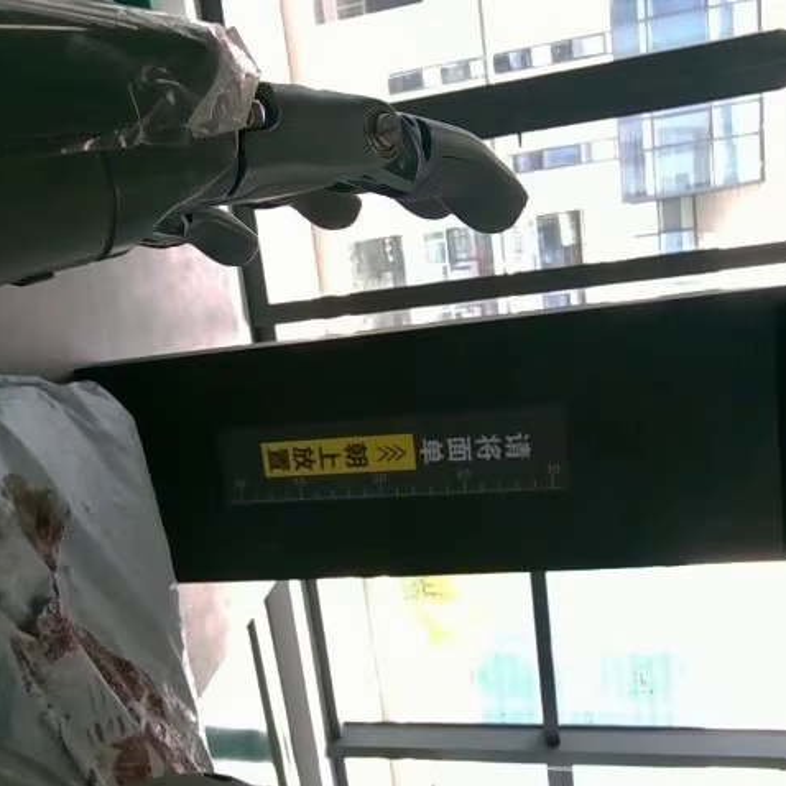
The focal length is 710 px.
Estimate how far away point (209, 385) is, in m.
0.387
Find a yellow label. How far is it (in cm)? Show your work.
Pixel: (360, 453)
Edges: (262, 460), (415, 452)
Apparent size = √((415 − 262)² + (460 − 452)²) = 153 px
True size ≈ 8.3 cm
Distance from the camera = focal length × true size ÷ apparent size = 710 × 8.3 ÷ 153 = 38.5 cm
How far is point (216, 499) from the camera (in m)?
0.396
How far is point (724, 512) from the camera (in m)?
0.336
